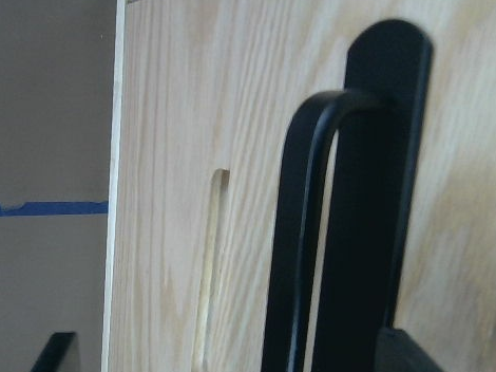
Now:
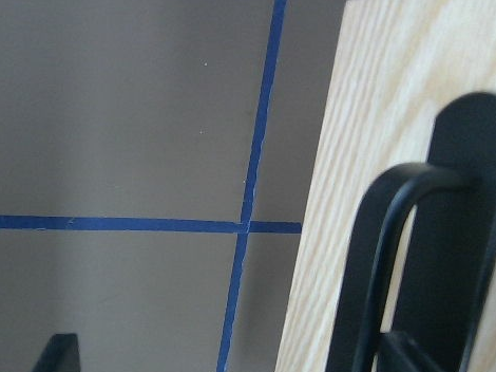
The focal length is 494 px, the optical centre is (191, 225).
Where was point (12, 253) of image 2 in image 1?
out of view
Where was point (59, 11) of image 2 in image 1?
out of view
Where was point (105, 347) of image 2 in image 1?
out of view
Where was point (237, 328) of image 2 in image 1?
out of view
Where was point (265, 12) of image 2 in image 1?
out of view
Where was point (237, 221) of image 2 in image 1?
out of view
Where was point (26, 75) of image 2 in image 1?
out of view
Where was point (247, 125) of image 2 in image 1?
out of view
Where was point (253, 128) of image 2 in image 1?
out of view
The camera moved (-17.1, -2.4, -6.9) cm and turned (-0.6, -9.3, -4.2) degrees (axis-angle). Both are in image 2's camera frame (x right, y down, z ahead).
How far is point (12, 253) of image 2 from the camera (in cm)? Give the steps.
Same point in image 1: out of view, so can't triangulate
Depth by eye ≈ 35.5 cm
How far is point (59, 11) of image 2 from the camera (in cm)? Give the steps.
Same point in image 1: out of view, so can't triangulate
Depth by eye ≈ 31.8 cm
